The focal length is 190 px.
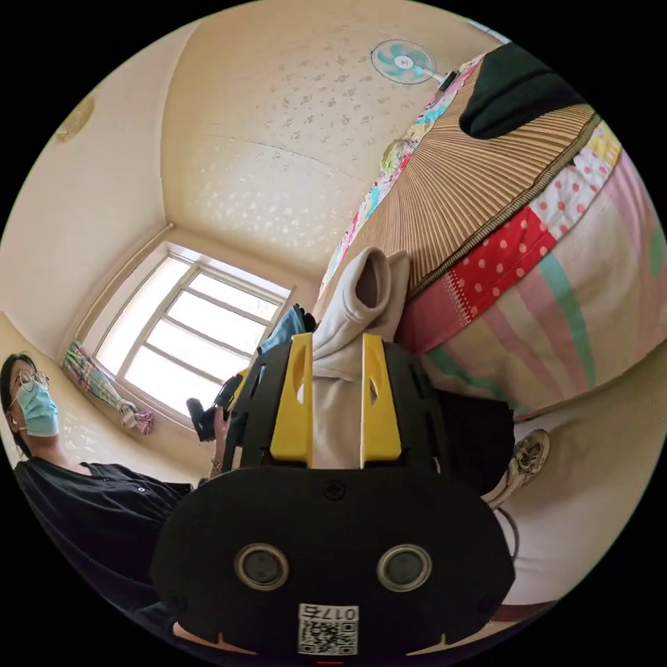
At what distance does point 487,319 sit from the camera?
0.579 ft

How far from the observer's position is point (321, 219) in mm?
2102

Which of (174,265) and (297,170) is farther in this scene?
(174,265)

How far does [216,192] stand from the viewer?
1876mm

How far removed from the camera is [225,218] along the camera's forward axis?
7.298ft

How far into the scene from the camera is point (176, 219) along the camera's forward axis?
2235mm

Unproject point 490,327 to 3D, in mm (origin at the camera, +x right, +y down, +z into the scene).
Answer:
(180, -16, 178)

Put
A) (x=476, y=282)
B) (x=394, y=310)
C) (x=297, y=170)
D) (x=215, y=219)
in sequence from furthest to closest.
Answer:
(x=215, y=219) > (x=297, y=170) > (x=394, y=310) > (x=476, y=282)

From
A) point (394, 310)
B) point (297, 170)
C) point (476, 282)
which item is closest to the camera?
point (476, 282)

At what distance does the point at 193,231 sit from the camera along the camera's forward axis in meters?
2.432

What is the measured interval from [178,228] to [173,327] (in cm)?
186.1

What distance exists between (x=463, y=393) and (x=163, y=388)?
2.740 metres

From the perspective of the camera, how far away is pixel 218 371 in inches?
84.36

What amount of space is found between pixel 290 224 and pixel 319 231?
40.0cm

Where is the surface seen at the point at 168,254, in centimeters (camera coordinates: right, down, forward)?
(-282.2, -149.1, 243.2)

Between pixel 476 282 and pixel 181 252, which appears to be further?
pixel 181 252

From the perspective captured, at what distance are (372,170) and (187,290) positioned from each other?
2903mm

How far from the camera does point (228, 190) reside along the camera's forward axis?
1.859m

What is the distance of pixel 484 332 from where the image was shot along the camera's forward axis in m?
0.186

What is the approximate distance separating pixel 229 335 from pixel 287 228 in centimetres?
162.2

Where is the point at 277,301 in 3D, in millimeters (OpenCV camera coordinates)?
(-818, -602, 2811)

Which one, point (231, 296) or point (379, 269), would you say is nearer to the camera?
point (379, 269)

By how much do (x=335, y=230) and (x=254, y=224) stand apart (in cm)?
113.9
